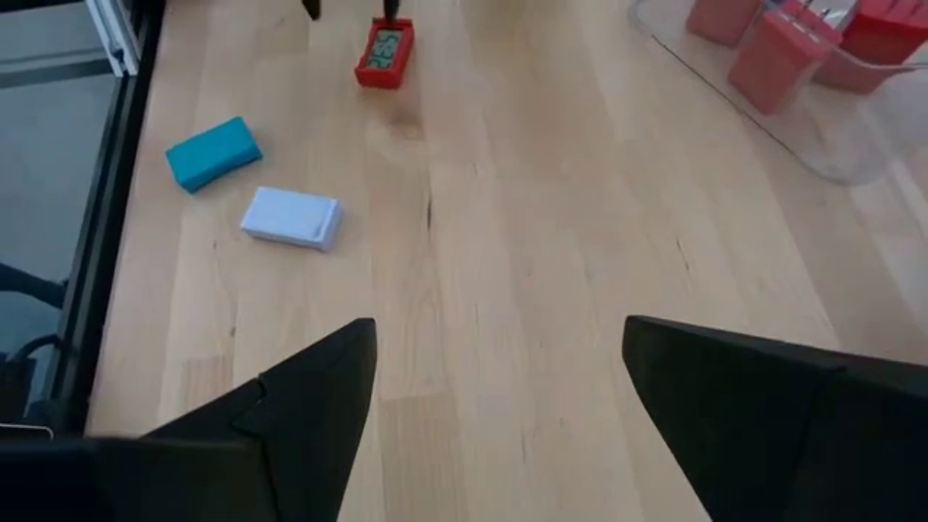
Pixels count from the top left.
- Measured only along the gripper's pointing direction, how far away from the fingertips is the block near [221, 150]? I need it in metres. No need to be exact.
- 0.26 metres
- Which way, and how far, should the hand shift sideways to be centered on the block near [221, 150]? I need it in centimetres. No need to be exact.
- left 19 centimetres
